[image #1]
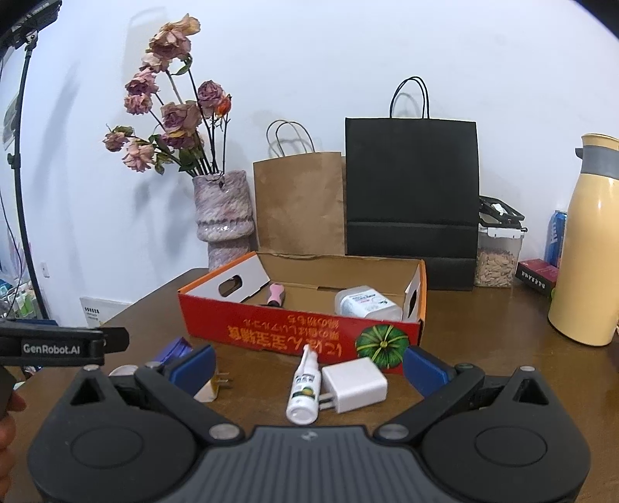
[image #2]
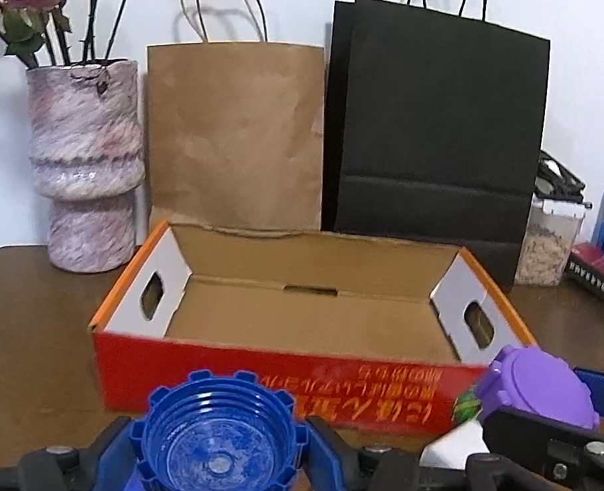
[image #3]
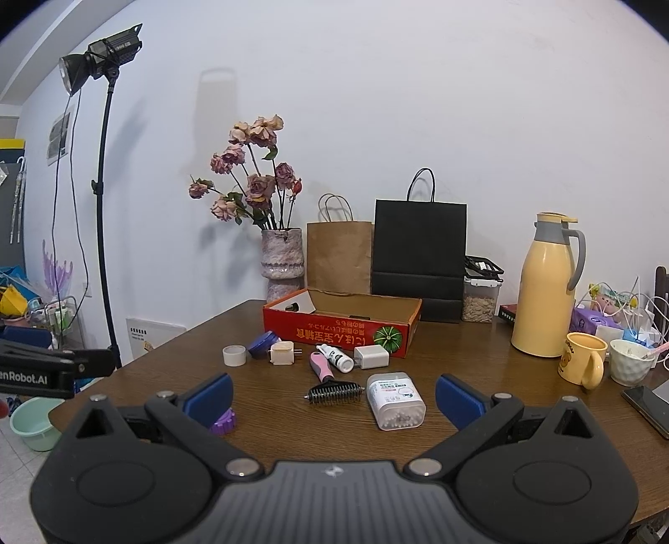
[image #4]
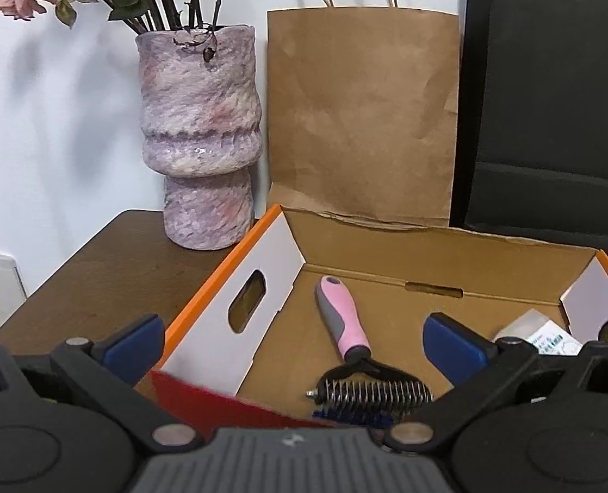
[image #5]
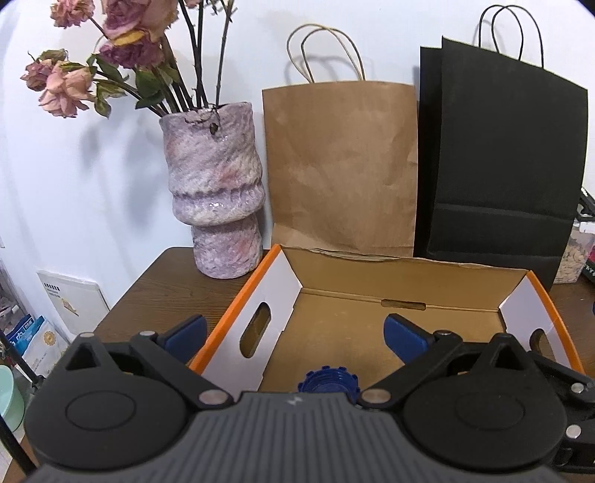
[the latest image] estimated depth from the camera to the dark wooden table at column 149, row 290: 370 mm
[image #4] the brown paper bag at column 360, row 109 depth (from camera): 382 mm
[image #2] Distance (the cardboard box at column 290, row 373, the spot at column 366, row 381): 50 mm
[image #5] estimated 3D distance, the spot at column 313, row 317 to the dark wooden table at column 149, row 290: 246 mm
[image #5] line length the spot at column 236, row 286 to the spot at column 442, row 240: 276 mm
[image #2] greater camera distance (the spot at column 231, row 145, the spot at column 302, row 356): The spot at column 231, row 145
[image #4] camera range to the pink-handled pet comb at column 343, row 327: 300 mm
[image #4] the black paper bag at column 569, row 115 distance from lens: 308 mm
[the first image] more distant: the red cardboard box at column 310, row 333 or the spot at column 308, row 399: The red cardboard box at column 310, row 333
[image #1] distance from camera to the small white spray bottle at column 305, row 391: 246 mm
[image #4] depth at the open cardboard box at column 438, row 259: 365 mm
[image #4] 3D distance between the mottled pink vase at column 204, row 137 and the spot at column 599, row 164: 394 mm
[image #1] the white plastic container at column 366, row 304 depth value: 372 mm
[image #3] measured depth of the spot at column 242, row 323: 778 mm
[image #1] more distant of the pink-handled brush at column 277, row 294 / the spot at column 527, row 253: The spot at column 527, row 253
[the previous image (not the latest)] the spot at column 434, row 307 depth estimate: 358 mm
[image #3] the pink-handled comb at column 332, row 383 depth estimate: 464 mm
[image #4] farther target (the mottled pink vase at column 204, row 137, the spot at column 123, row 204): The spot at column 123, row 204
